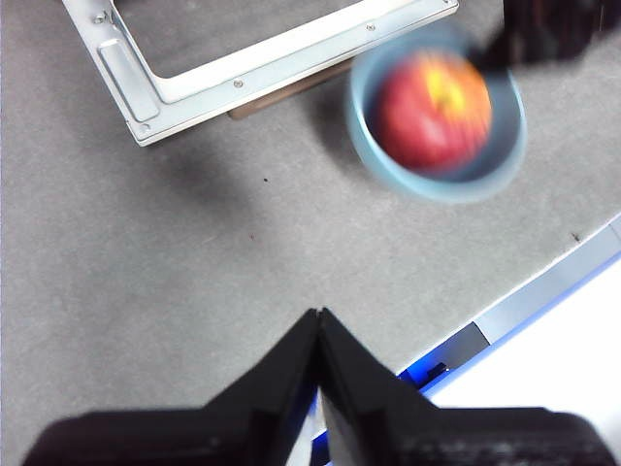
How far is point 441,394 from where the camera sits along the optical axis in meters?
0.344

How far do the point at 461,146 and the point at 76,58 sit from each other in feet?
1.043

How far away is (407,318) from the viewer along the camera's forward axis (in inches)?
13.46

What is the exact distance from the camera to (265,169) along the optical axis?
36.2 cm

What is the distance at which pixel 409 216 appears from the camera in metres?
0.366

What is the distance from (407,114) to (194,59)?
19.3cm

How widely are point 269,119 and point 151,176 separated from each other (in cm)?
10.6

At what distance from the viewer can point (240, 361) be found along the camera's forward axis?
31.9 centimetres

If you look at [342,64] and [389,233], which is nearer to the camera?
[389,233]

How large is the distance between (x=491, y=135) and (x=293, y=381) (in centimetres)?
30.0

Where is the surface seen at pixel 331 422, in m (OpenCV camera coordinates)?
(0.003, 0.044, 0.102)

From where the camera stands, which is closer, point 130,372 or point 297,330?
point 297,330

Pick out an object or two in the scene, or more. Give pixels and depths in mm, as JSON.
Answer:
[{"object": "opened door", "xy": [195, 87], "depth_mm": 327}]

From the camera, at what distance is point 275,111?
377 mm

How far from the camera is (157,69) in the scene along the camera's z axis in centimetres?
37.4

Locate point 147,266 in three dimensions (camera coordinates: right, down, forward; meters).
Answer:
(-0.126, 0.024, 0.329)

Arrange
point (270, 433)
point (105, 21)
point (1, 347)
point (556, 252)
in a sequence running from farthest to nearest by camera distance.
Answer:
point (556, 252)
point (105, 21)
point (1, 347)
point (270, 433)

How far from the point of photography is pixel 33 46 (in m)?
0.365
